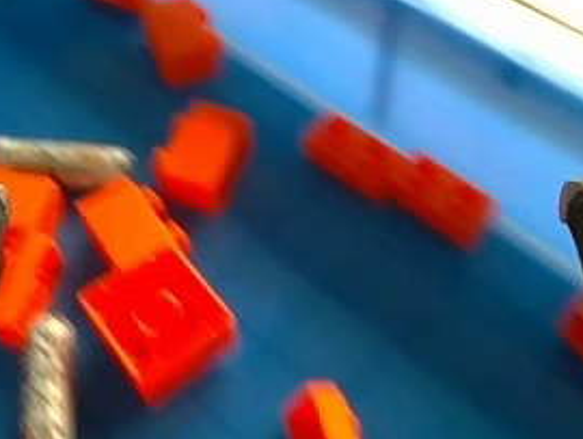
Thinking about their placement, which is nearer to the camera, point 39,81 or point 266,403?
point 266,403

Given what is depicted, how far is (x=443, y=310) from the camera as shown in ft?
0.81

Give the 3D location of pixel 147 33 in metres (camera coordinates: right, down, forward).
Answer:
(-0.051, -0.066, 0.295)

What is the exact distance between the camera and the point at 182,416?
0.751 feet

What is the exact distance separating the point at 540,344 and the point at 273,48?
0.402 ft

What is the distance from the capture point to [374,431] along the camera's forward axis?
8.85 inches

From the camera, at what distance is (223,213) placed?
0.875ft

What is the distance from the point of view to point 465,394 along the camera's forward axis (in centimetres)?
23.0

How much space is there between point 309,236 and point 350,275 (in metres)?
0.02

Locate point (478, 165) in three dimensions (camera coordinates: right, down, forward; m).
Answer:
(0.052, -0.016, 0.247)

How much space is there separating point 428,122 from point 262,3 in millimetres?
67

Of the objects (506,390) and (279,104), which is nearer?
(506,390)

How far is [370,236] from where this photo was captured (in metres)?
0.26

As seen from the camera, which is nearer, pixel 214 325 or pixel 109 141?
pixel 214 325

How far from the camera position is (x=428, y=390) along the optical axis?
0.758 ft

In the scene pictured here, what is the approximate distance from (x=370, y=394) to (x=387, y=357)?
12 mm

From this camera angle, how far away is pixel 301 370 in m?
0.24

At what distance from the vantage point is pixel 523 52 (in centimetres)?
22.0

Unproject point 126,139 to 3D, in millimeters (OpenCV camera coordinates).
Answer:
(-56, -27, 284)

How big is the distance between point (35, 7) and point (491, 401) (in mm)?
218
